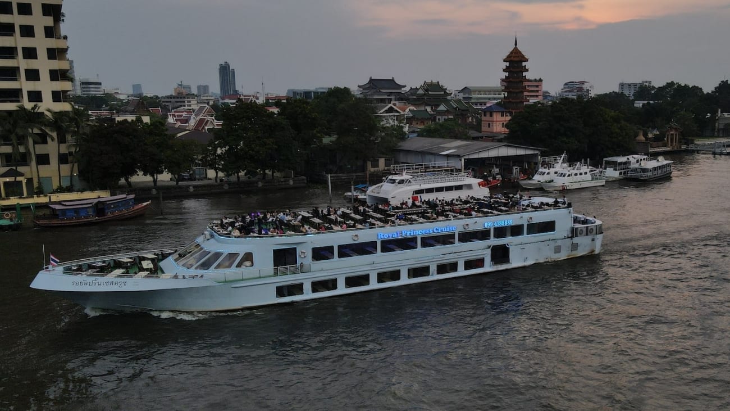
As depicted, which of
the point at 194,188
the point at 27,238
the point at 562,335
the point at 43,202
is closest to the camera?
the point at 562,335

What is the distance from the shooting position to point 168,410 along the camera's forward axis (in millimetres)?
17594

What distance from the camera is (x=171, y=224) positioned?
43.3 metres

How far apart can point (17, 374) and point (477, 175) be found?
53.2 meters

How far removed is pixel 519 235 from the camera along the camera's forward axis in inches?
1176

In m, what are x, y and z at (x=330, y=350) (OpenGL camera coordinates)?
(-1.29, -5.41, -21.25)

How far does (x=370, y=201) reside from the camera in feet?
150

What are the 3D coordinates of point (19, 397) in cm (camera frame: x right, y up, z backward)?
(-1101, -613, -1817)

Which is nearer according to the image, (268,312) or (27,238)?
(268,312)

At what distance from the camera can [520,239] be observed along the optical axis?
29734 mm

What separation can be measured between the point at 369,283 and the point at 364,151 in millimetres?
42301

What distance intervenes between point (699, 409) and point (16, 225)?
43504 millimetres

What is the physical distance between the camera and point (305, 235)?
25.3 m

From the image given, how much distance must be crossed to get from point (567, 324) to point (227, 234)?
584 inches

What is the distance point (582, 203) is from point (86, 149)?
1766 inches

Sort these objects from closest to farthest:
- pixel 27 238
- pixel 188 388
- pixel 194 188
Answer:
pixel 188 388, pixel 27 238, pixel 194 188

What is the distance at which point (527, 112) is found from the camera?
7462cm

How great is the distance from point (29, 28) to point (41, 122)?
10.0 m

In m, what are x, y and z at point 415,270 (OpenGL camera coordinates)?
(2.46, -3.13, -27.59)

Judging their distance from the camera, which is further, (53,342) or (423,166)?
(423,166)

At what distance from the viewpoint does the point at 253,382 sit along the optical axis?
19.1 m

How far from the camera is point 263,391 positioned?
61.2ft

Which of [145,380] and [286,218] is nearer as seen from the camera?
[145,380]
